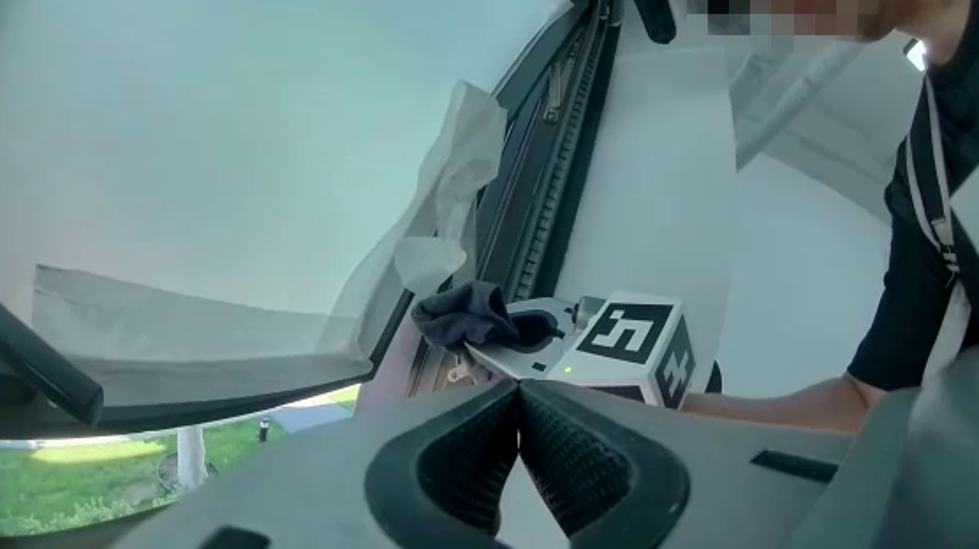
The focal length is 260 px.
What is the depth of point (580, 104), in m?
0.379
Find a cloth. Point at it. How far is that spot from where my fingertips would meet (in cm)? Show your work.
Where the fingertips would meet: at (531, 371), depth ≈ 11.0 cm
Cloth: at (462, 314), depth ≈ 23.2 cm
Ahead = object depth - fingertip depth = 23.2 - 11.0 = 12.2 cm
Right of the fingertips ≈ -5.4 cm
Down from the fingertips ≈ 0.4 cm
Straight-line distance = sqrt(ahead^2 + right^2 + down^2) = sqrt(12.2^2 + (-5.4)^2 + 0.4^2) = 13.3 cm
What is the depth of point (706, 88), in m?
0.416
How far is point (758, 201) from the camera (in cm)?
114.5
